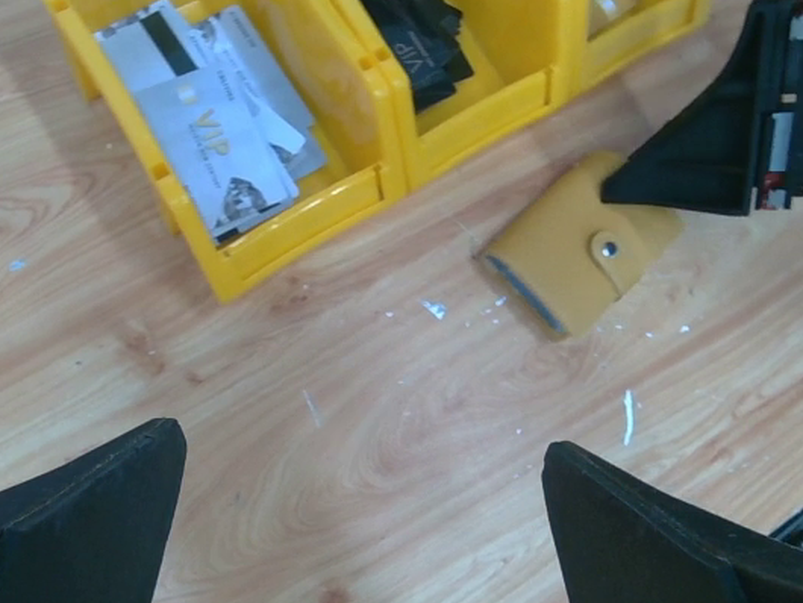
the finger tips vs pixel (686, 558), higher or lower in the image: Higher.
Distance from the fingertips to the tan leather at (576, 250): 27.9 cm.
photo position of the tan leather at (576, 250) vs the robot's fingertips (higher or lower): Higher.
